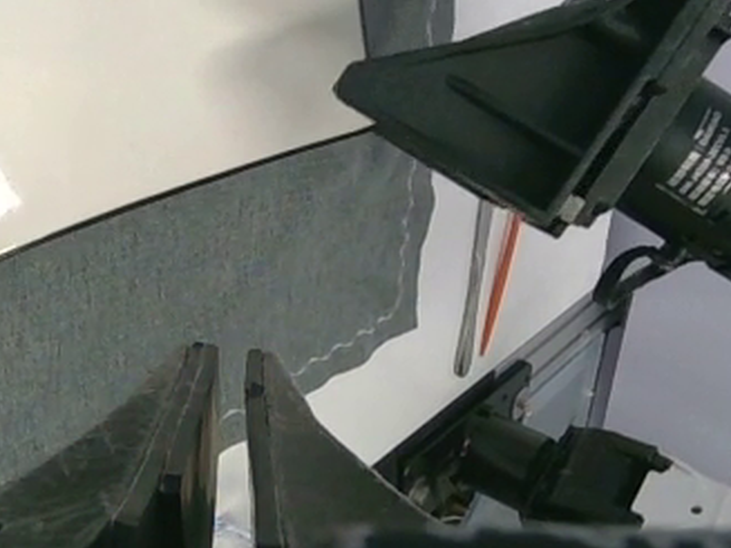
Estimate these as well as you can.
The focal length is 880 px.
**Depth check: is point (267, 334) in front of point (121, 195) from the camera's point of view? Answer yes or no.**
No

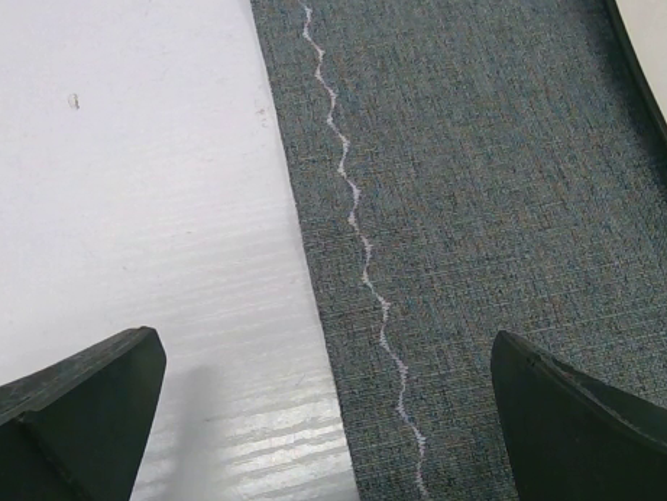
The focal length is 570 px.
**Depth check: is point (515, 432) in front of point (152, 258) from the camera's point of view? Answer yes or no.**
Yes

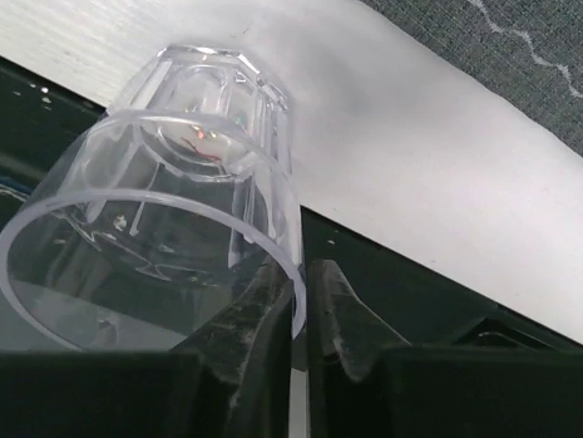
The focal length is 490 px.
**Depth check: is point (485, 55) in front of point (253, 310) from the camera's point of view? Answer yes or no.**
No

